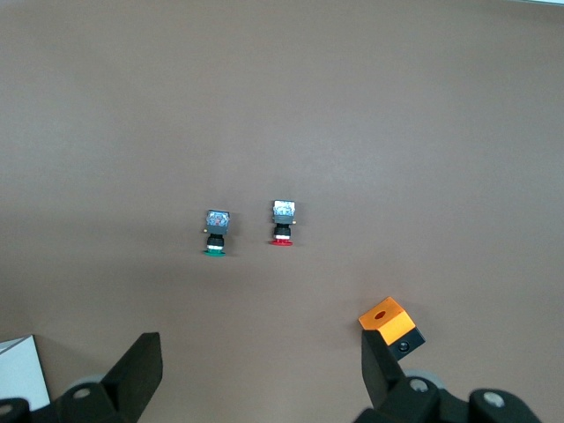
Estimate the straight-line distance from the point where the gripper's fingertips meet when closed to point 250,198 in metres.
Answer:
0.451

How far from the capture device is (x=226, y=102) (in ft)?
1.936

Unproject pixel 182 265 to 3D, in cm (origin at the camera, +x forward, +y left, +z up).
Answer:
(61.1, 18.2, -9.5)

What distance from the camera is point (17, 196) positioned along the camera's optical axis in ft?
1.946

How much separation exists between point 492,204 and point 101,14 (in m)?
0.761

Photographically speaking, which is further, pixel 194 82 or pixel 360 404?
pixel 360 404

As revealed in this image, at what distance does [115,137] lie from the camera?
23.24 inches

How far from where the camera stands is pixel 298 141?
59.9 centimetres

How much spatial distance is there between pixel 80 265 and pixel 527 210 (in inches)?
32.10

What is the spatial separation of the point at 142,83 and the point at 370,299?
557 millimetres

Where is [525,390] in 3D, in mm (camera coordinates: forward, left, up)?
(646, -461, -340)

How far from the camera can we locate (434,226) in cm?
61.6

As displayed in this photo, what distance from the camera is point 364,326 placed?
1.944 ft

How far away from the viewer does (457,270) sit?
24.54 inches

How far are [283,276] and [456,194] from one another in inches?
13.64

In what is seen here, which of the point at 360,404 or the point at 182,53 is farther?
the point at 360,404

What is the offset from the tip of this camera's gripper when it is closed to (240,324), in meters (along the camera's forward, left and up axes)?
(0.459, 0.070, -0.145)

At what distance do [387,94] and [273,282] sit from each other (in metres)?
0.389

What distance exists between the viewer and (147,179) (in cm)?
59.8

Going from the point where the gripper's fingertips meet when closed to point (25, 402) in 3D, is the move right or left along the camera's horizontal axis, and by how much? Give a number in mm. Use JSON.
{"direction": "left", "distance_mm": 64}

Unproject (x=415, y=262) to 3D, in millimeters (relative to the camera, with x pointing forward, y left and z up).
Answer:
(620, -239, -90)

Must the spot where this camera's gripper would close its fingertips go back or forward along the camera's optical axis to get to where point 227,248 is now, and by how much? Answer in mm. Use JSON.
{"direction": "forward", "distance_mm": 447}

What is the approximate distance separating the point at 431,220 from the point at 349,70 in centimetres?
30.5

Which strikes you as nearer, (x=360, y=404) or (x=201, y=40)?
(x=201, y=40)

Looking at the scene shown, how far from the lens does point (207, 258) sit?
611 millimetres
